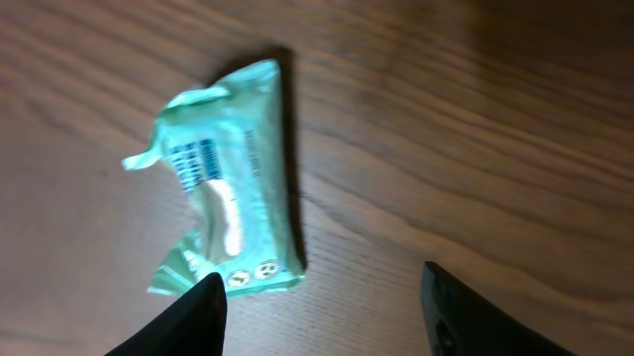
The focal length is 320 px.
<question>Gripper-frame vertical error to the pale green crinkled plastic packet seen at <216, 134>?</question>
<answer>up by 31 mm</answer>
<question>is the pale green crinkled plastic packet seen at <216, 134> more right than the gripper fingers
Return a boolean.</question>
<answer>false</answer>
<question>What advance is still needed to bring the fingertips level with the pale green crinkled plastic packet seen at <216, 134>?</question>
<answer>about 58 mm</answer>
